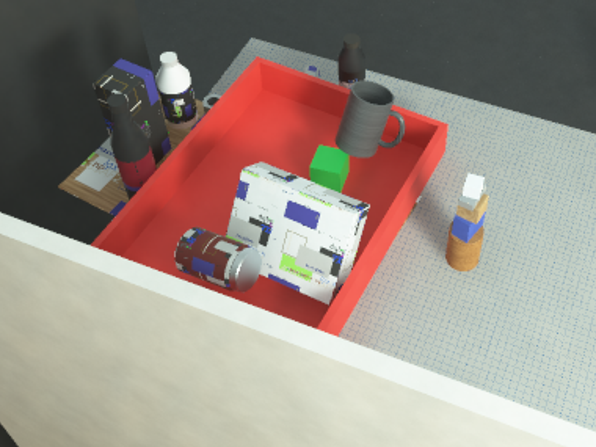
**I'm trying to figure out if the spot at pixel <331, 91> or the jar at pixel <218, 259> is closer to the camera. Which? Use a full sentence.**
Looking at the spot at pixel <331, 91> and the jar at pixel <218, 259>, what sits nearer the lens is the jar at pixel <218, 259>.

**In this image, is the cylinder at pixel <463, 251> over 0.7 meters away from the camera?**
Yes.

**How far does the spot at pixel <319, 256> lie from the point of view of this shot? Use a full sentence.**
The estimated depth of the spot at pixel <319, 256> from the camera is 1.26 meters.

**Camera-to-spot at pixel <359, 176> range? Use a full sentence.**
The spot at pixel <359, 176> appears at a camera distance of 1.47 meters.

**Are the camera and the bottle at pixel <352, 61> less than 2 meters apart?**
Yes.

